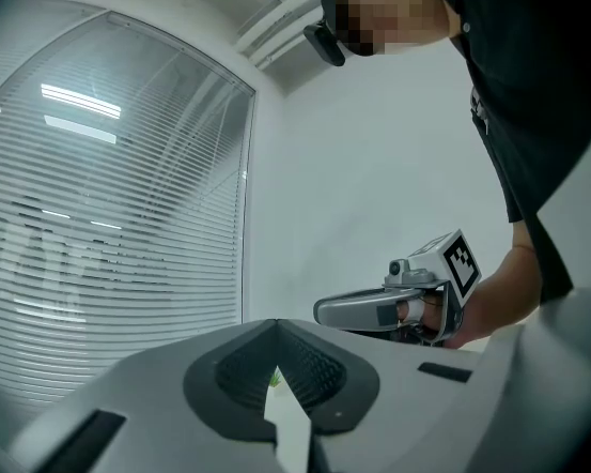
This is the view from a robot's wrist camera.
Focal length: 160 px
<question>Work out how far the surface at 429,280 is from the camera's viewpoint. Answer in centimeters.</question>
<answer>13.6</answer>
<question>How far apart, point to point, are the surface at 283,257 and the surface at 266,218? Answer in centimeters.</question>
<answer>19.8</answer>
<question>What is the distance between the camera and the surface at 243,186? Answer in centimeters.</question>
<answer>68.6</answer>
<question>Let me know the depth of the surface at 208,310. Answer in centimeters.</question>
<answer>48.2</answer>
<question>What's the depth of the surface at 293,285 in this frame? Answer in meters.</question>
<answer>0.741</answer>
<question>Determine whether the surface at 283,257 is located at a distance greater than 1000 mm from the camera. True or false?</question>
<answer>False.</answer>
